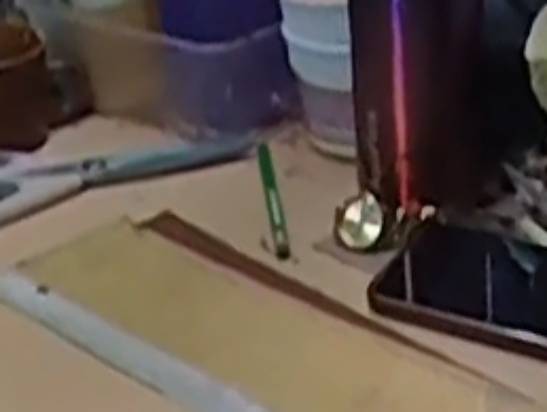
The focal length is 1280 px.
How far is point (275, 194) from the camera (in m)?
0.724
